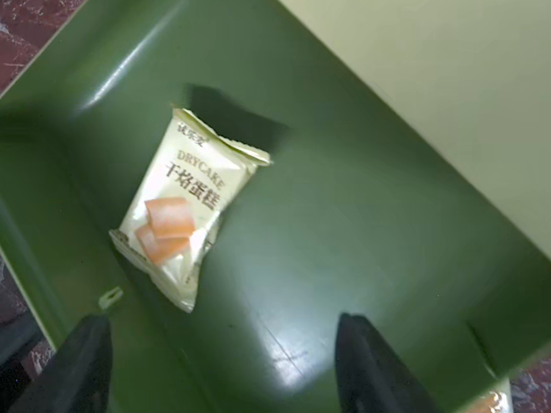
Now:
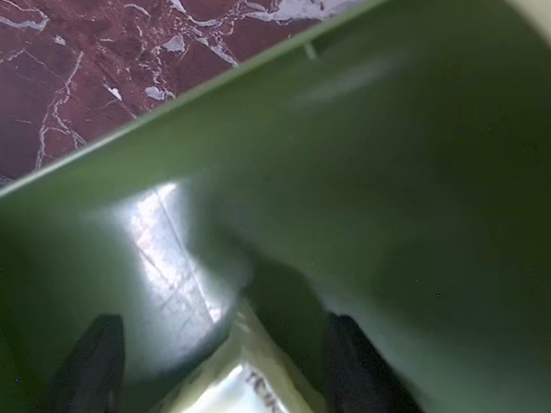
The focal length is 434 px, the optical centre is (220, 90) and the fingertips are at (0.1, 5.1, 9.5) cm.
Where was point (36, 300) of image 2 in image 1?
[80, 156]
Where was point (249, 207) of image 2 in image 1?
[174, 67]
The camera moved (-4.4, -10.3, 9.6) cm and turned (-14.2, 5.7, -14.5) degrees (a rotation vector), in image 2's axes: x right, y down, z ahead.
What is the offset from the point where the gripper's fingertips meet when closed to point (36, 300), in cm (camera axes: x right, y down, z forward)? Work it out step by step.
In image 1: (80, 156)
Lens distortion: small
Without the rotation = (80, 156) rotated by (14.2, -5.7, 14.5) degrees = (31, 5)
Shift in y = 5 - 300 = -295 px
Pixels from centre = 5 - 90 = -85 px
Depth = (focal length * move down - pixels from centre * move ahead) / shift = (434 * (-10.3) - (-85) * 9.6) / (-295) = (-4470.2 - (-816)) / (-295) = -3654.2 / (-295) = 12.4 cm
Right of the camera ~ -5.3 cm
Down from the camera ~ 5.6 cm
Offset = (right, down, depth) - fingertips = (-5.3, 5.6, 12.4) - (0.1, 5.1, 9.5) = (-5.4, 0.5, 2.9) cm
Between the fingers? no
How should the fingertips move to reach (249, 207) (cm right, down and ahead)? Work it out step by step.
In image 1: (174, 67)
Lens distortion: small
Without the rotation = (174, 67) rotated by (14.2, -5.7, 14.5) degrees = (149, -62)
Shift in y = -62 - 207 = -269 px
Pixels from centre = -62 - 90 = -152 px
Depth = (focal length * move down - pixels from centre * move ahead) / shift = (434 * (-10.3) - (-152) * 9.6) / (-269) = (-4470.2 - (-1459.2)) / (-269) = -3011 / (-269) = 11.2 cm
Right of the camera ~ 0.7 cm
Down from the camera ~ 2.8 cm
Offset = (right, down, depth) - fingertips = (0.7, 2.8, 11.2) - (0.1, 5.1, 9.5) = (0.6, -2.3, 1.7) cm
Between the fingers? no
